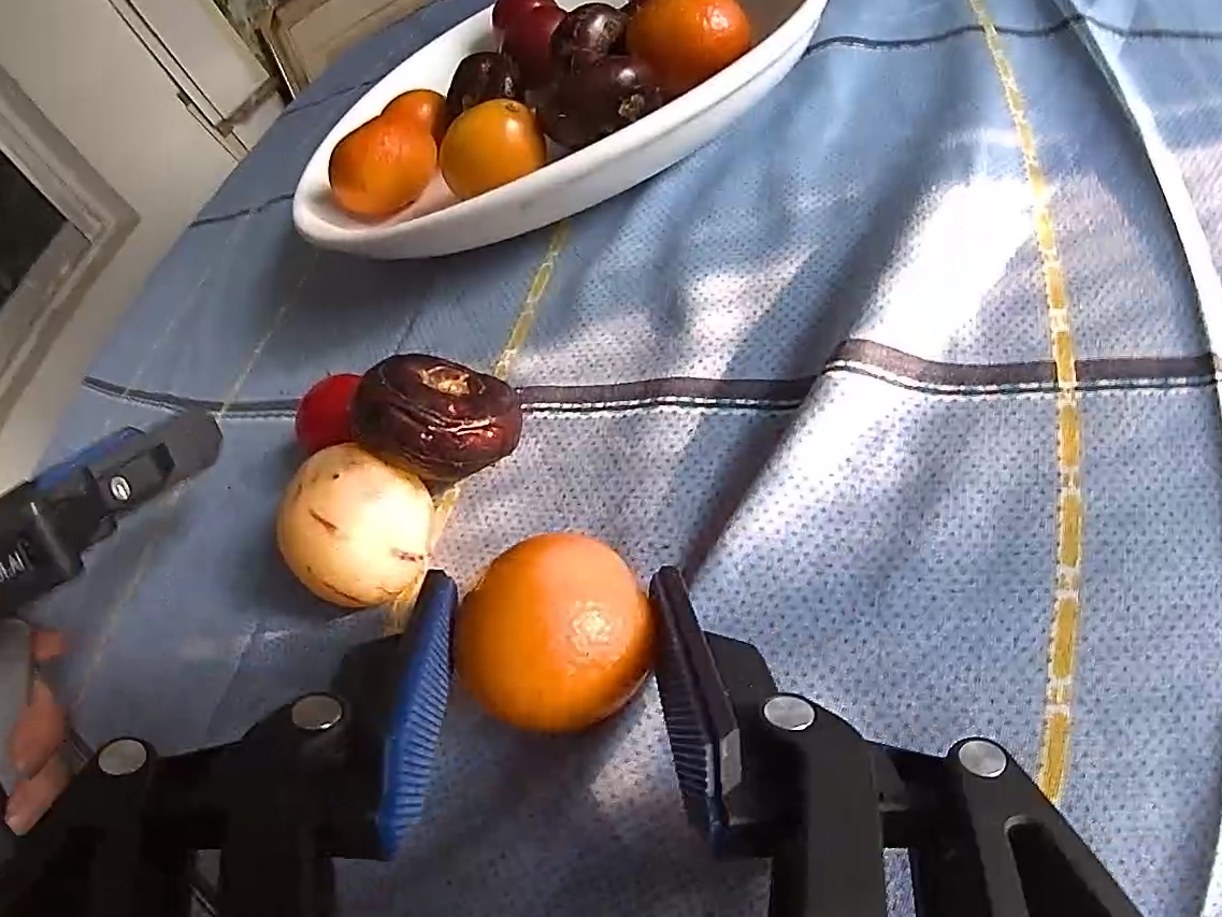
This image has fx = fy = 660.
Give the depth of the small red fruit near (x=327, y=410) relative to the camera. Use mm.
188 mm

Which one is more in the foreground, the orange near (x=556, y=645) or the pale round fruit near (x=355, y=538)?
the orange

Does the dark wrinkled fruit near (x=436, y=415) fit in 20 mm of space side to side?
no

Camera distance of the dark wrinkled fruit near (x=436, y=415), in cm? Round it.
15 cm

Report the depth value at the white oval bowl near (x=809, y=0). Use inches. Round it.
7 in

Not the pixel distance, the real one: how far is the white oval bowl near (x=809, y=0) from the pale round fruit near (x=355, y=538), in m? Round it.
0.21 m

